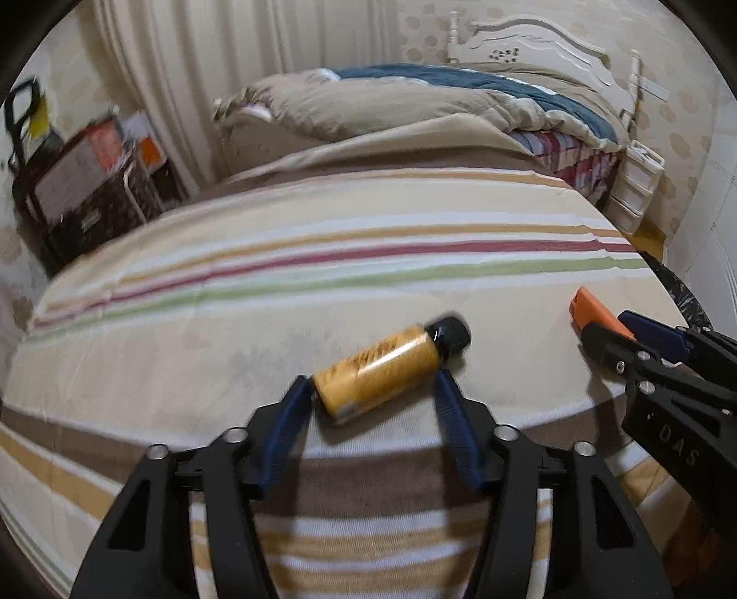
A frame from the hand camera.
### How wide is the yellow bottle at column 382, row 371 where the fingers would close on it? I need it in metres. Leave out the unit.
0.023

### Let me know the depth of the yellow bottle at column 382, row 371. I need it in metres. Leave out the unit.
0.105

